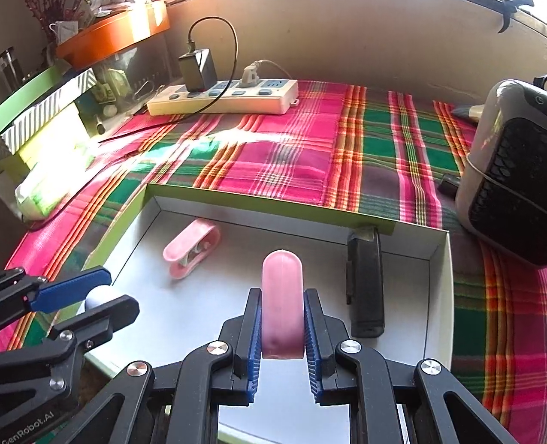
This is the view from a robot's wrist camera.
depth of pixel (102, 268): 14.2 cm
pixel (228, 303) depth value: 17.1 cm
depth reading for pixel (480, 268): 15.8 cm
